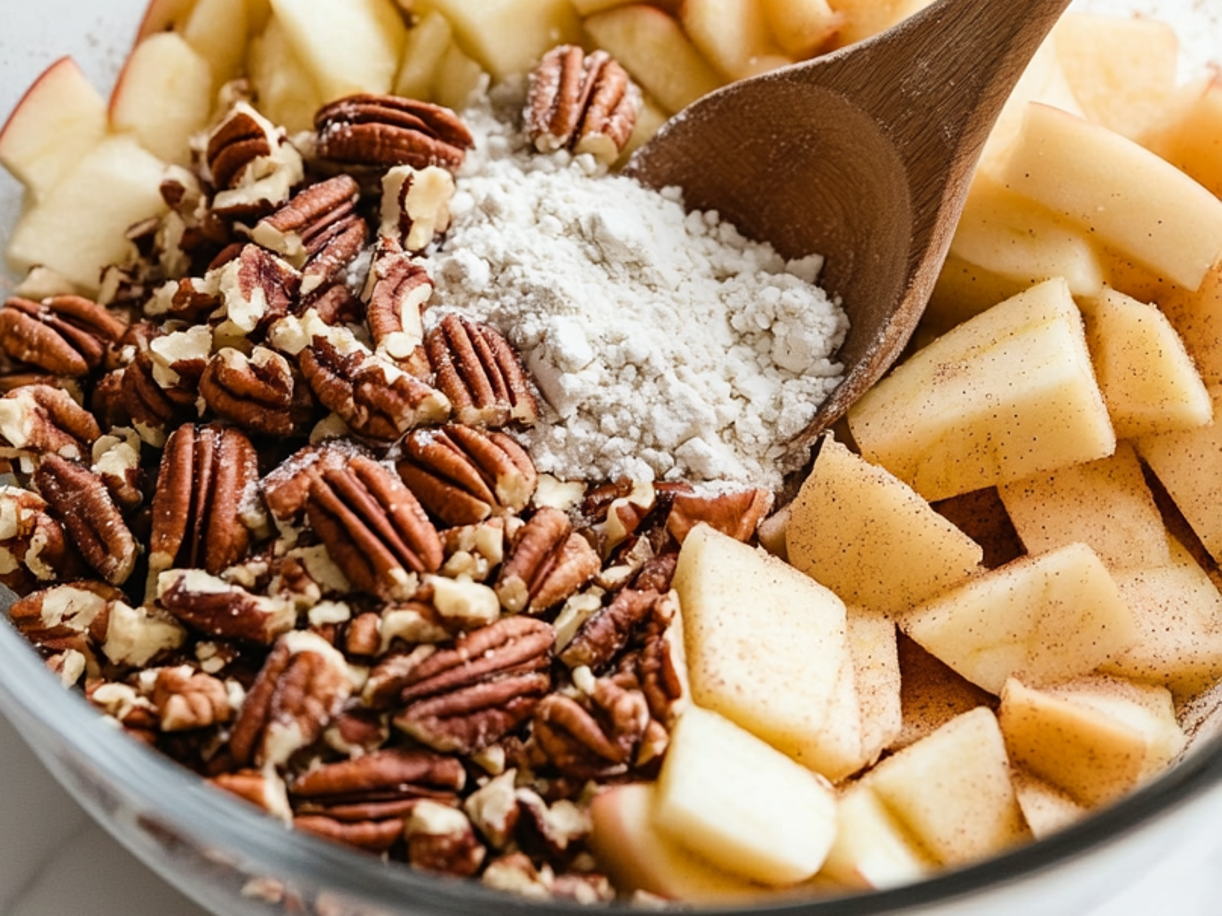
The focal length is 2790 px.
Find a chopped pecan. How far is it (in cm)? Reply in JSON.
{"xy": [476, 686], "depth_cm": 42.0}
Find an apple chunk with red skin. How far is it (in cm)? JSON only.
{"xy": [50, 127], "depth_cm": 50.4}
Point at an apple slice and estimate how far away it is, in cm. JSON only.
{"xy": [1030, 620], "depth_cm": 44.0}
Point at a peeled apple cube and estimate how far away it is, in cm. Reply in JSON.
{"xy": [991, 400], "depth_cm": 45.3}
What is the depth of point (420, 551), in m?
0.433
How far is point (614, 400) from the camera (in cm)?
45.7
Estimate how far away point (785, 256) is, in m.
0.498
